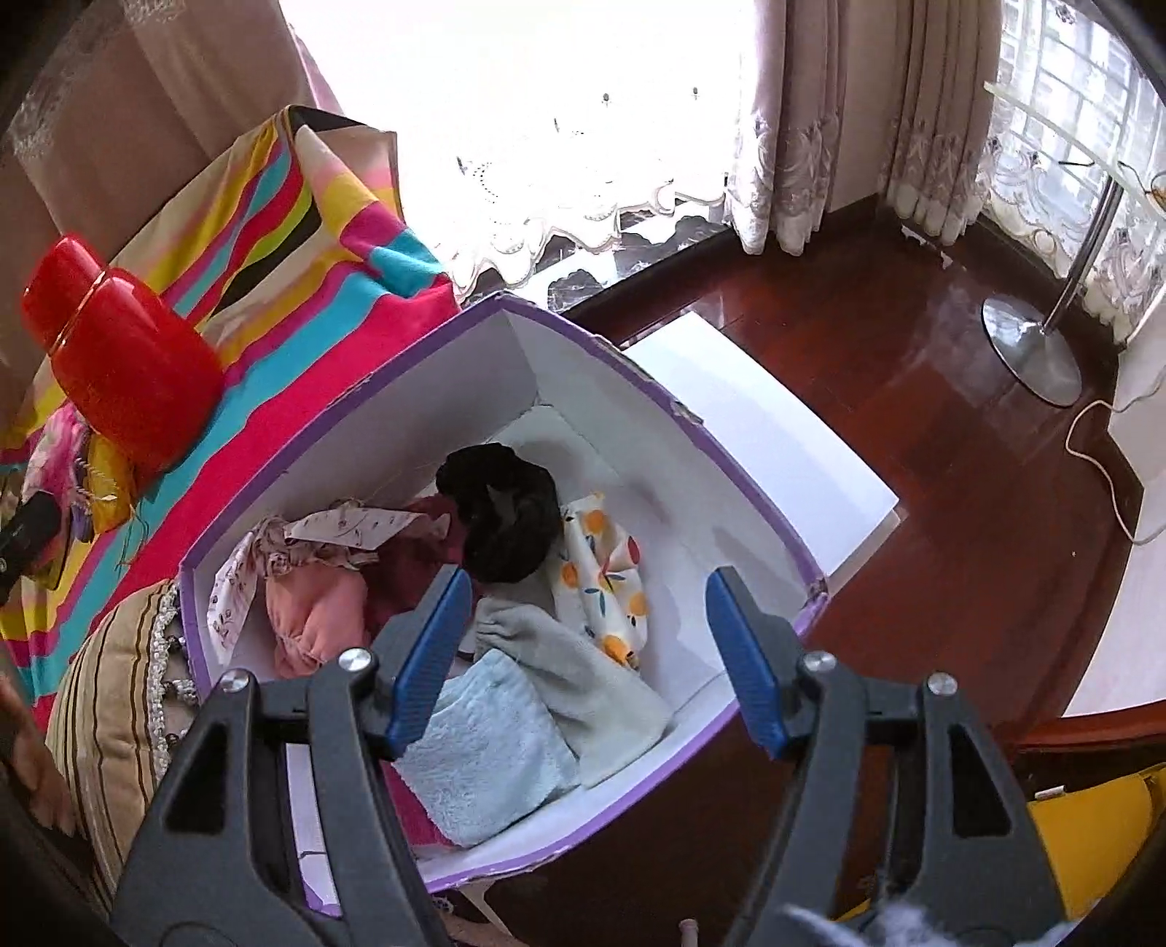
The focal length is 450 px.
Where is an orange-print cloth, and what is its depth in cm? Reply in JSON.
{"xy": [592, 573], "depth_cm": 23.8}
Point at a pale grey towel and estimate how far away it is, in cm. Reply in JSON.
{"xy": [609, 714], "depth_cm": 21.1}
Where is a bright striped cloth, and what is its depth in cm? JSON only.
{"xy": [285, 251], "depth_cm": 39.2}
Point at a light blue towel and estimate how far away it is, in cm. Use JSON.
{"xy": [492, 757], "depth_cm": 18.7}
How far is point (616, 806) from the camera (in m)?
0.125
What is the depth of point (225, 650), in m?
0.162
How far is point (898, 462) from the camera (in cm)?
80.8
